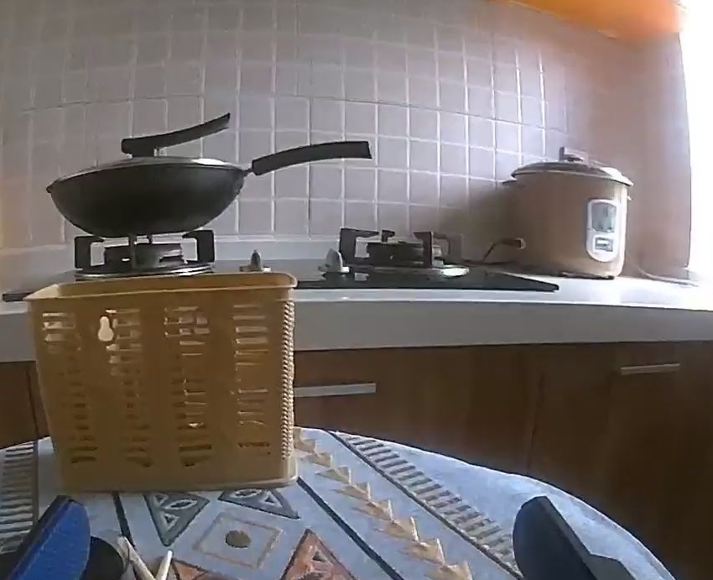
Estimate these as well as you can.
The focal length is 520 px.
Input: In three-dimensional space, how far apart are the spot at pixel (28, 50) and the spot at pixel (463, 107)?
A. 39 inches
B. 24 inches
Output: A
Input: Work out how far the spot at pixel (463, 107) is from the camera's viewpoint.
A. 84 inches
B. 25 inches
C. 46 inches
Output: C
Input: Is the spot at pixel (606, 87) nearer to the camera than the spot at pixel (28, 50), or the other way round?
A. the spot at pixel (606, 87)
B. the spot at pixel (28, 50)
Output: B
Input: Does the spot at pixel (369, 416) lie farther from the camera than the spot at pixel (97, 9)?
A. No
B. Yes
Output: A
